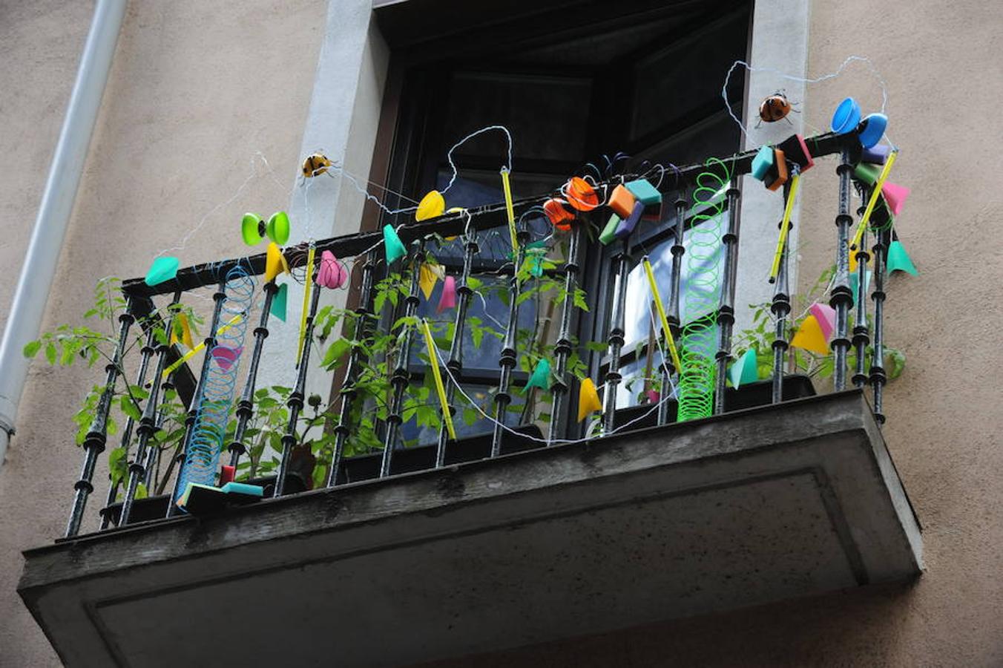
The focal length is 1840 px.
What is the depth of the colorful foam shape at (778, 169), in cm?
583.2
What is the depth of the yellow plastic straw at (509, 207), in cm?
614.1
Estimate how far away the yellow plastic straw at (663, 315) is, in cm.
573.8
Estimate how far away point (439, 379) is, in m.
5.852
